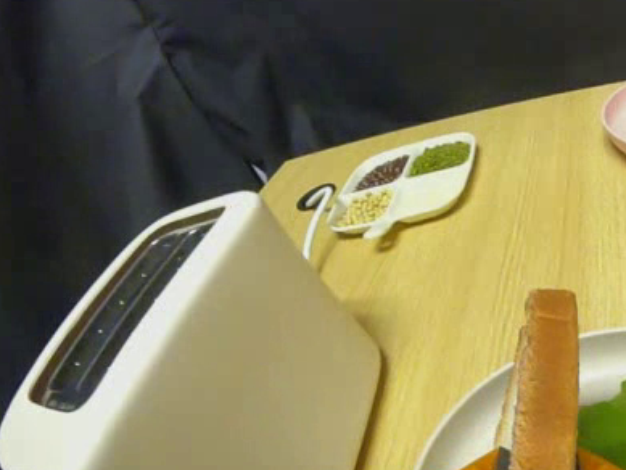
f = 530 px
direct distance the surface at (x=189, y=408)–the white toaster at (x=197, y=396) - 0.7 cm
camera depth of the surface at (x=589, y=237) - 35.7 cm
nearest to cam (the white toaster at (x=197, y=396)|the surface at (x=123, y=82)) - the white toaster at (x=197, y=396)
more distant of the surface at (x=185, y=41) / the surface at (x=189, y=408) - the surface at (x=185, y=41)
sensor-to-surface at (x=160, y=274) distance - 29.1 cm
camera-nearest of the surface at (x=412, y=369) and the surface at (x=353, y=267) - the surface at (x=412, y=369)
